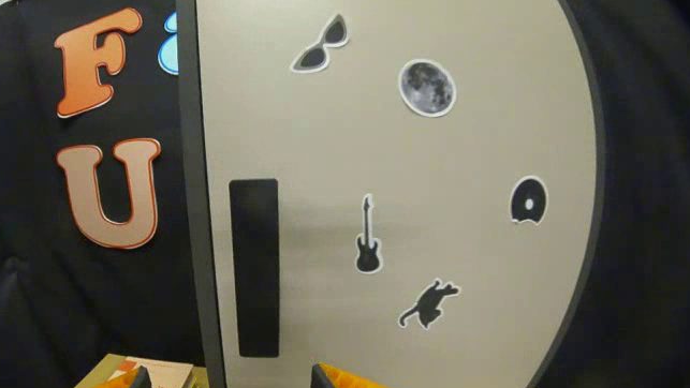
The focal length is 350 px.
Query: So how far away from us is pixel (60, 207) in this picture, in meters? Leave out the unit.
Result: 0.652
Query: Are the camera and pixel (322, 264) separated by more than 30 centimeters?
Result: Nope.
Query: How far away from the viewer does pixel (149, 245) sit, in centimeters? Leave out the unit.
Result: 68.8
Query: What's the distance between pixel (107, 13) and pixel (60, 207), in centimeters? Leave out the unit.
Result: 60.0
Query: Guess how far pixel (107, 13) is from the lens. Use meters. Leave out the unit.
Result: 0.629
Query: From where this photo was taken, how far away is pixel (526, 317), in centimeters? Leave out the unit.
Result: 27.8
